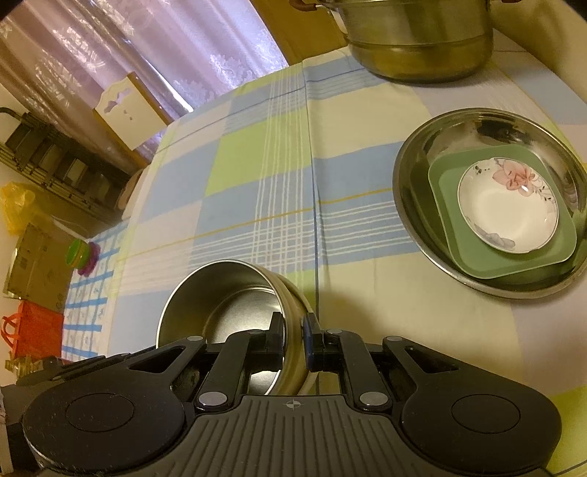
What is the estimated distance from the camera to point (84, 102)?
1235 millimetres

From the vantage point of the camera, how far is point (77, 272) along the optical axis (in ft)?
3.536

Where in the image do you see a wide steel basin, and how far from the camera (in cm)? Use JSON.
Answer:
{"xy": [414, 176], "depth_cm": 23.6}

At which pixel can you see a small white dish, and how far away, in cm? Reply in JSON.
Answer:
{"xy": [509, 219], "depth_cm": 19.1}

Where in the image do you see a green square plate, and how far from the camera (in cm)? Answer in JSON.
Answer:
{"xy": [476, 257], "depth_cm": 19.8}

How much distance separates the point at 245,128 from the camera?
45.3cm

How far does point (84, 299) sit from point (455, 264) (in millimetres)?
1414

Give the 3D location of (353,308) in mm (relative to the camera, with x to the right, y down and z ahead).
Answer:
(54, 48, 236)

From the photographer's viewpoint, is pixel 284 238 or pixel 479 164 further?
pixel 284 238

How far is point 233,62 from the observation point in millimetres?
1216

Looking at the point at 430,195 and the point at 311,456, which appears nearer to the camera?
the point at 311,456

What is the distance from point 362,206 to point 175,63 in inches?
60.70

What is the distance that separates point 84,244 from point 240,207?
1.196 m

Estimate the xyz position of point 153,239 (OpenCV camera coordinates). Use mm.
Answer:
(-234, -24, 422)

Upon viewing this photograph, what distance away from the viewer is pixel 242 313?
0.197 meters

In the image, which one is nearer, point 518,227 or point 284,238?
point 518,227

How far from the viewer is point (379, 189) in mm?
277

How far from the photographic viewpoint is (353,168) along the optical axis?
30.5 cm

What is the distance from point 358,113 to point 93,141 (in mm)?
2164

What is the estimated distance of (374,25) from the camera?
25.6cm
